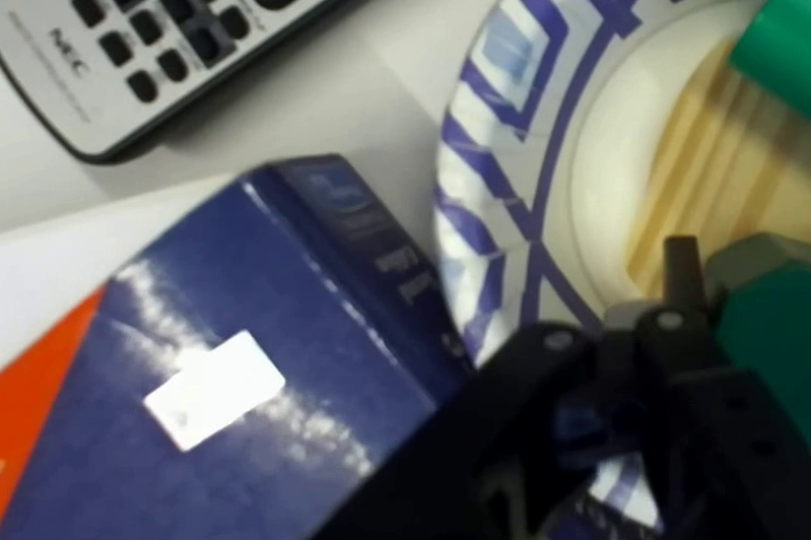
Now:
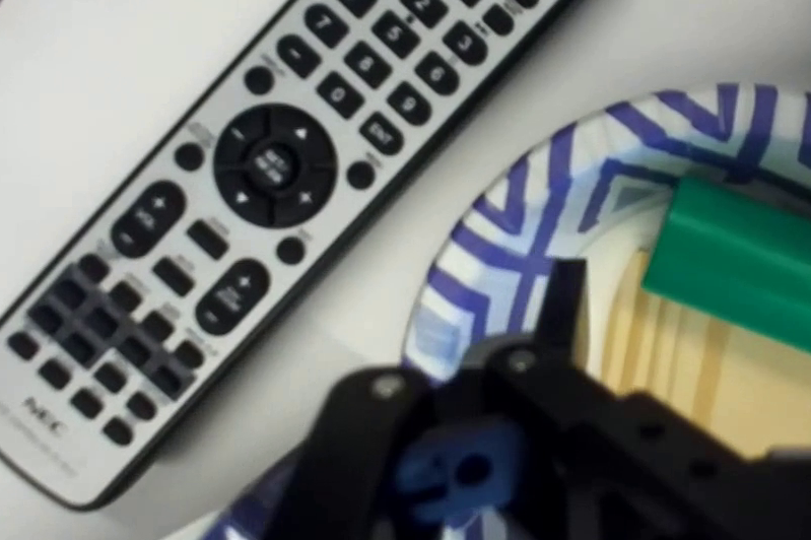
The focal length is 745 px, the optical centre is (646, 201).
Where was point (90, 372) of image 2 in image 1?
[126, 15]
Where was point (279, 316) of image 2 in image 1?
[339, 4]
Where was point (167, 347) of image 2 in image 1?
[213, 9]
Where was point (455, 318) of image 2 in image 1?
[531, 33]
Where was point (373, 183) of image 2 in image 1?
out of view
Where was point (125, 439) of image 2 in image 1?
[148, 95]
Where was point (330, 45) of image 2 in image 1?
out of view
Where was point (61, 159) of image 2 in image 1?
out of view
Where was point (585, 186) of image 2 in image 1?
out of view
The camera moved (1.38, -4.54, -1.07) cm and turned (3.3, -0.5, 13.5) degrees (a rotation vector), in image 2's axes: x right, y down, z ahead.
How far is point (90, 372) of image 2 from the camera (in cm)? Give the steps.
Same point in image 1: (126, 15)
Lens distortion: small
Without the rotation = (126, 15) rotated by (-3.3, 0.5, -13.5) degrees = (116, 184)
Shift in y = 184 - 372 = -188 px
Pixels from centre = 184 - 201 = -17 px
Depth = (focal length * move down - pixels from centre * move ahead) / shift = (745 * (-4.54) - (-17) * (-1.07)) / (-188) = (-3382.3 - 18.19) / (-188) = -3400.49 / (-188) = 18.1 cm
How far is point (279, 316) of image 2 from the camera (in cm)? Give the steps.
Same point in image 1: (339, 4)
Lens distortion: small
Without the rotation = (339, 4) rotated by (-3.3, 0.5, -13.5) degrees = (318, 124)
Shift in y = 124 - 316 = -192 px
Pixels from centre = 124 - 201 = -77 px
Depth = (focal length * move down - pixels from centre * move ahead) / shift = (745 * (-4.54) - (-77) * (-1.07)) / (-192) = (-3382.3 - 82.39) / (-192) = -3464.69 / (-192) = 18.0 cm
